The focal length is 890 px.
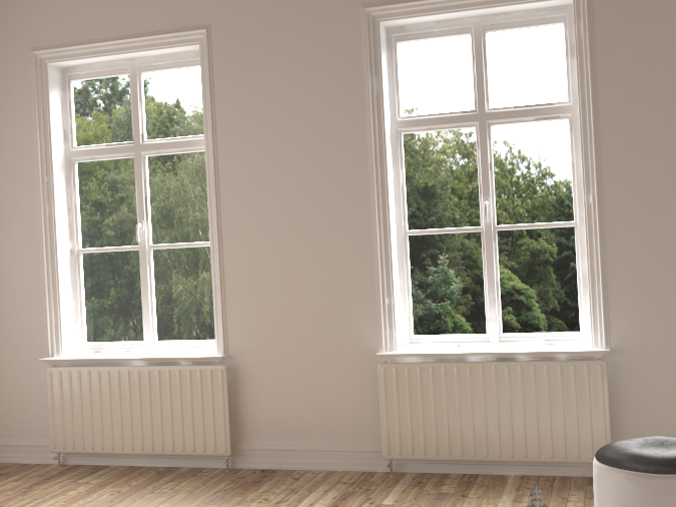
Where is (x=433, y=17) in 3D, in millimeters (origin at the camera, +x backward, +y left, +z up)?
(-4913, -530, 1313)

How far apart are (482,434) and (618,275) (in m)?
1.11

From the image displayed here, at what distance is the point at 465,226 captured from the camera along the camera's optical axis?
503 cm

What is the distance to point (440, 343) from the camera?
5.06 metres

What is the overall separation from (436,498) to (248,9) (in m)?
2.92

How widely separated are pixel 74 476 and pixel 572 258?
10.3 ft

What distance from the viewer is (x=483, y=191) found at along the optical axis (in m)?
4.96

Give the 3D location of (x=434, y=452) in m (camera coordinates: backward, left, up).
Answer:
(-4.83, -0.52, -1.08)

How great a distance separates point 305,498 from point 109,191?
7.84ft

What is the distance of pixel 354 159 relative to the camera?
4994mm

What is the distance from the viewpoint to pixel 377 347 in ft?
16.4

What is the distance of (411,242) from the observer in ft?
16.8

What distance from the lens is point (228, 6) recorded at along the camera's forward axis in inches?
205

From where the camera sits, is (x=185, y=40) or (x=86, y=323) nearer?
(x=185, y=40)

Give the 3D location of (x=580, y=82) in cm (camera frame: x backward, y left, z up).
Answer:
(-464, -127, 90)

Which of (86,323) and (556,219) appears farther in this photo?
(86,323)

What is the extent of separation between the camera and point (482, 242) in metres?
4.98

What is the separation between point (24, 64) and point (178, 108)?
3.38 ft

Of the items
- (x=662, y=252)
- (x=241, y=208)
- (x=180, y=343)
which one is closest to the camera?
(x=662, y=252)

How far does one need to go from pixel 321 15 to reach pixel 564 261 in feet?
6.35

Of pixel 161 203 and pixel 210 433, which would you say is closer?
pixel 210 433

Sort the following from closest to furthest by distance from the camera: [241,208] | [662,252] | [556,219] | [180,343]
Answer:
[662,252] → [556,219] → [241,208] → [180,343]

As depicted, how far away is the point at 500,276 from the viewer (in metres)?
4.98
